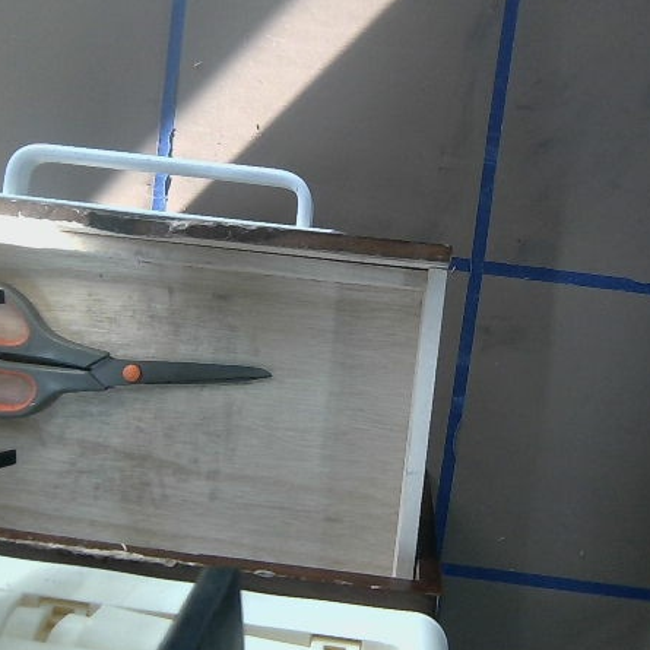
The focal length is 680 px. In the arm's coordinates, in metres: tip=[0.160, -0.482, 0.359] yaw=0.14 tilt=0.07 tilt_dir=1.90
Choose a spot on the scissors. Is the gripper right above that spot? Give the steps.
Scissors: pixel (25, 367)
Where the gripper would land: (423, 422)
Offset right in the picture ≈ -0.225 m
Offset up in the picture ≈ 0.034 m
Picture right, in the arm's axes = (cos(yaw), sin(yaw)) = (cos(0.14), sin(0.14)) = (0.990, 0.140)
Picture up, in the arm's axes = (-sin(yaw), cos(yaw)) = (-0.140, 0.990)
Move = offset right × picture right + offset up × picture up = -0.225 × (0.990, 0.140) + 0.034 × (-0.140, 0.990) = (-0.228, 0.002) m
Target = tip + move = (0.160, -0.482) + (-0.228, 0.002) = (-0.068, -0.480) m
Distance to move = √((-0.228)² + 0.002²) = 0.228 m
Lined up (within 0.02 m)? 0.228 ≥ 0.02, so no
